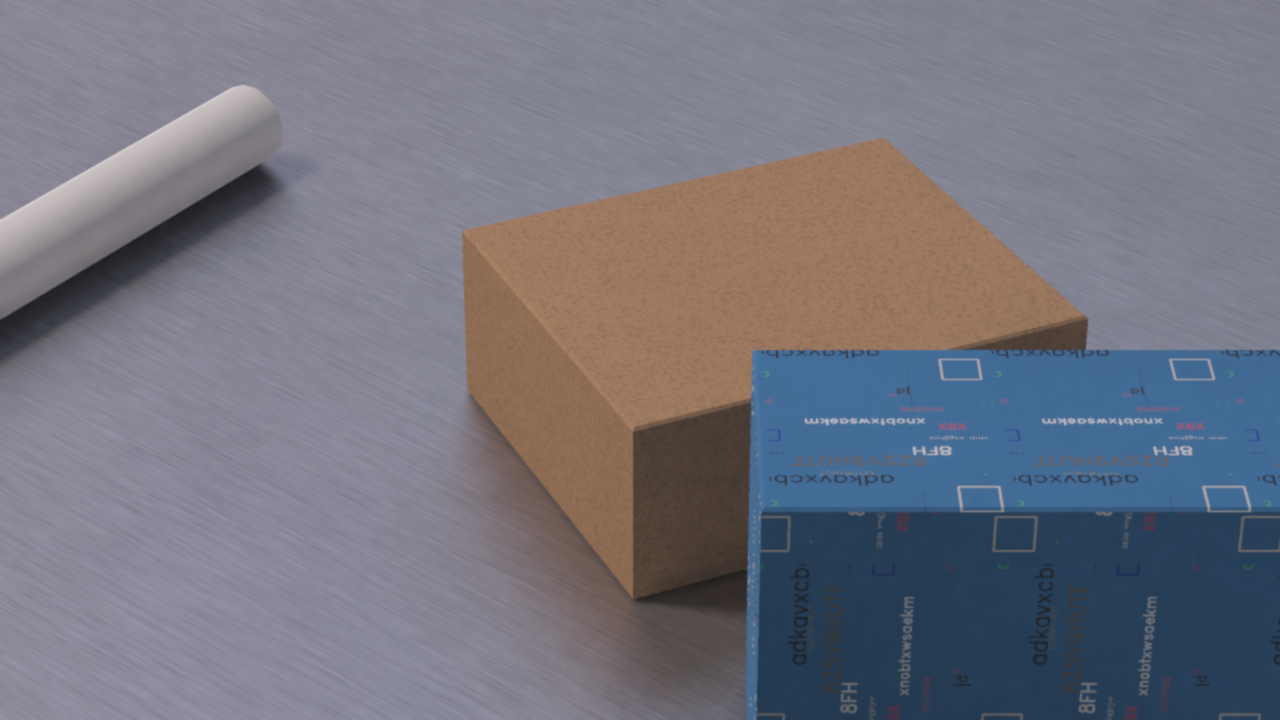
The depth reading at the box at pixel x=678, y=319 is 34.5 in.
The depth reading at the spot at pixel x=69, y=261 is 38.7 in.
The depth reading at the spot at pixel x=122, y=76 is 43.9 in.
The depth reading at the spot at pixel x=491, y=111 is 43.0 in.
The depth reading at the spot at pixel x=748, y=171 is 37.2 in.
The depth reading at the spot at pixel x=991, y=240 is 35.9 in.
